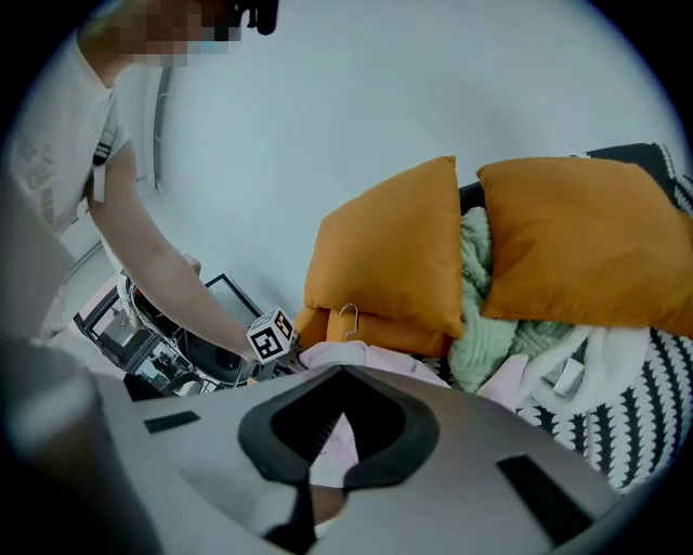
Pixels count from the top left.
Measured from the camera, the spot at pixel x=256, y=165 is 0.725 meters away.
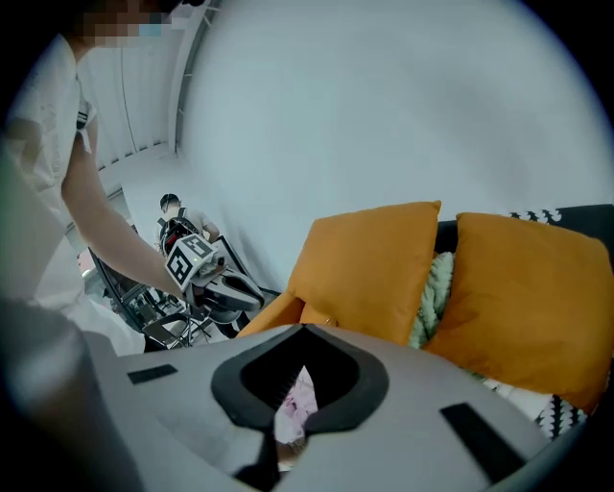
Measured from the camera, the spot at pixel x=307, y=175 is 0.652 meters away.
